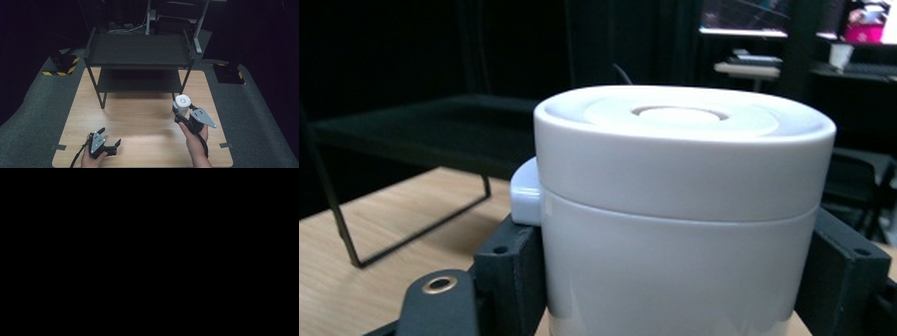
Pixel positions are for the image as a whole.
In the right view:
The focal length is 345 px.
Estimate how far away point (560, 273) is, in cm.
7.4
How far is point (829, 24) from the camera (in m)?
1.40
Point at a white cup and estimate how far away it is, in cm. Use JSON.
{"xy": [679, 229], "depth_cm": 5.9}
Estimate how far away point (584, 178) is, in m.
0.06
